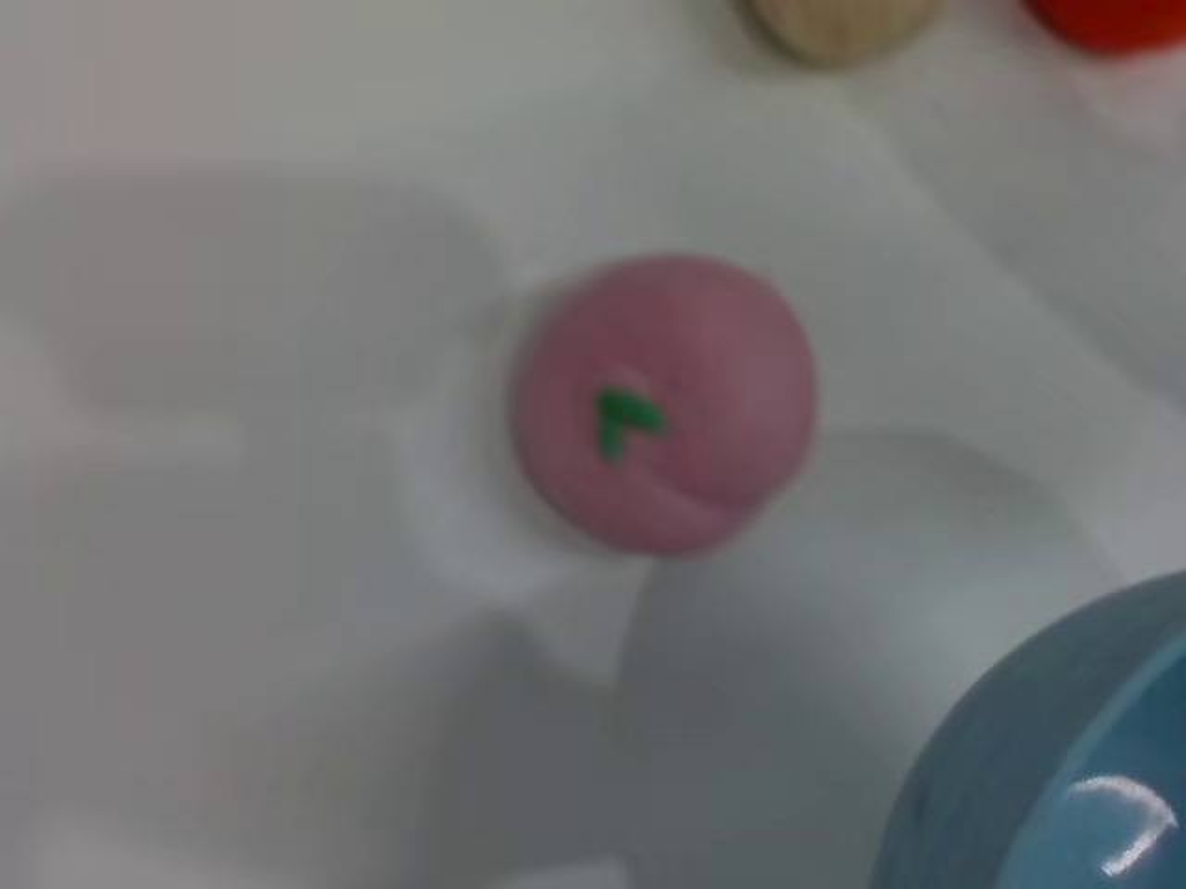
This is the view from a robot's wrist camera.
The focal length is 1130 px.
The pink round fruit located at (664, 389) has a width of 6.4 centimeters.
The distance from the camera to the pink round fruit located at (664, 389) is 21.9 centimeters.
